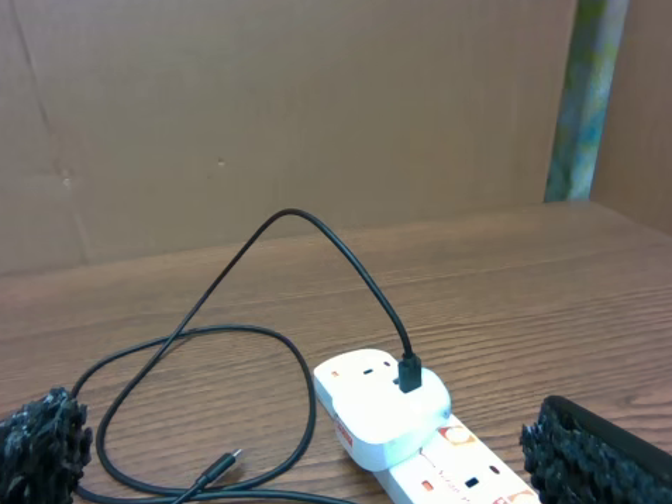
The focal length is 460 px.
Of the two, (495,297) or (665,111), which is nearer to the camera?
(495,297)

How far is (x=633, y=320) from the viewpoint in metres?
0.429

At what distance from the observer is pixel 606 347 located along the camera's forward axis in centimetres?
39.6

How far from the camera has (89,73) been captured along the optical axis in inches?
20.12

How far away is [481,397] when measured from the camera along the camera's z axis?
1.143 ft

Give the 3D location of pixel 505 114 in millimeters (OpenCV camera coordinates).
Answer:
(233, -190, 641)

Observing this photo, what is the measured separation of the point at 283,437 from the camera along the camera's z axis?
0.319m

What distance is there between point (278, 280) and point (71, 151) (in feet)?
0.981

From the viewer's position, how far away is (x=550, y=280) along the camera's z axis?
1.645ft

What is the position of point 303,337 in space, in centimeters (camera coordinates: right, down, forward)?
(-3.1, 7.9, 42.6)

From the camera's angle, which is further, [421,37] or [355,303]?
[421,37]

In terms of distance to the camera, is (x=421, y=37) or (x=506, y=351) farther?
(x=421, y=37)

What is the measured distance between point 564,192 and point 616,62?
18.7 cm

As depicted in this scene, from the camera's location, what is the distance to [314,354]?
0.403m

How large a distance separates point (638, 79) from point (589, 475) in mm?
683

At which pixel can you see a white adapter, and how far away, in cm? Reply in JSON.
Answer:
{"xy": [379, 407], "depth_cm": 27.2}

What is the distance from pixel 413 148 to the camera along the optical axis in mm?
631

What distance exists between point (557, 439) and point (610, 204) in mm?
693
